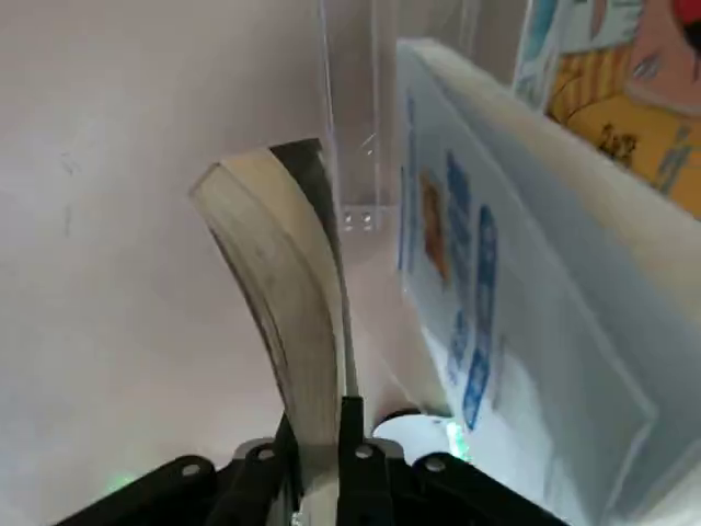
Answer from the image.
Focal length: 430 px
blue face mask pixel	blue face mask not found
the blue-and-white illustrated booklet located at (492, 274) camera range	0.167 m
depth of pixel (357, 448)	0.112 m
viewer distance to pixel (513, 32)	0.303 m
